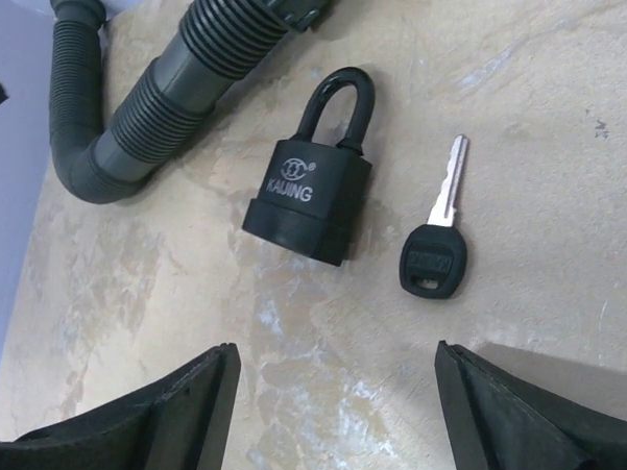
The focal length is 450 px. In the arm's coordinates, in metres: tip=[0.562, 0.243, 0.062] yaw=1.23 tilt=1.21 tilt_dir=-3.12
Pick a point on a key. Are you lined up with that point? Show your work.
Key: at (435, 249)
Where the gripper would land if it went straight down: (408, 373)
Error right in the picture: about 0.022 m
Error up in the picture: about 0.044 m
Picture right, in the arm's axes = (cos(yaw), sin(yaw)) = (cos(1.23), sin(1.23)) = (0.334, 0.942)
Picture up, in the arm's axes = (-sin(yaw), cos(yaw)) = (-0.942, 0.334)
Move = error right * picture right + error up * picture up = 0.022 * (0.334, 0.942) + 0.044 * (-0.942, 0.334) = (-0.034, 0.035) m
Target = tip + move = (0.562, 0.243) + (-0.034, 0.035) = (0.528, 0.278) m
Distance to move = sqrt((-0.034)^2 + 0.035^2) = 0.049 m
Lined up (within 0.02 m)? 0.049 >= 0.02, so no
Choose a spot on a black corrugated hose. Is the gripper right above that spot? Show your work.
Black corrugated hose: at (106, 161)
Where the gripper would land if it went straight down: (408, 373)
Error right in the picture: about -0.218 m
Error up in the picture: about 0.160 m
Picture right, in the arm's axes = (cos(yaw), sin(yaw)) = (cos(1.23), sin(1.23)) = (0.334, 0.942)
Picture up, in the arm's axes = (-sin(yaw), cos(yaw)) = (-0.942, 0.334)
Move = error right * picture right + error up * picture up = -0.218 * (0.334, 0.942) + 0.160 * (-0.942, 0.334) = (-0.224, -0.152) m
Target = tip + move = (0.562, 0.243) + (-0.224, -0.152) = (0.338, 0.091) m
Distance to move = sqrt((-0.224)^2 + (-0.152)^2) = 0.271 m
Lined up (within 0.02 m)? 0.271 >= 0.02, so no
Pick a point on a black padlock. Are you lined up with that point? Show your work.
Black padlock: at (304, 211)
Where the gripper would land if it went straight down: (408, 373)
Error right in the picture: about -0.027 m
Error up in the picture: about 0.068 m
Picture right, in the arm's axes = (cos(yaw), sin(yaw)) = (cos(1.23), sin(1.23)) = (0.334, 0.942)
Picture up, in the arm's axes = (-sin(yaw), cos(yaw)) = (-0.942, 0.334)
Move = error right * picture right + error up * picture up = -0.027 * (0.334, 0.942) + 0.068 * (-0.942, 0.334) = (-0.073, -0.003) m
Target = tip + move = (0.562, 0.243) + (-0.073, -0.003) = (0.489, 0.240) m
Distance to move = sqrt((-0.073)^2 + (-0.003)^2) = 0.073 m
Lined up (within 0.02 m)? 0.073 >= 0.02, so no
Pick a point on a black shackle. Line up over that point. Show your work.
Black shackle: at (353, 77)
Where the gripper would land if it went straight down: (408, 373)
Error right in the picture: about -0.006 m
Error up in the picture: about 0.130 m
Picture right, in the arm's axes = (cos(yaw), sin(yaw)) = (cos(1.23), sin(1.23)) = (0.334, 0.942)
Picture up, in the arm's axes = (-sin(yaw), cos(yaw)) = (-0.942, 0.334)
Move = error right * picture right + error up * picture up = -0.006 * (0.334, 0.942) + 0.130 * (-0.942, 0.334) = (-0.124, 0.038) m
Target = tip + move = (0.562, 0.243) + (-0.124, 0.038) = (0.438, 0.281) m
Distance to move = sqrt((-0.124)^2 + 0.038^2) = 0.130 m
Lined up before moving (within 0.02 m)? 0.130 >= 0.02, so no
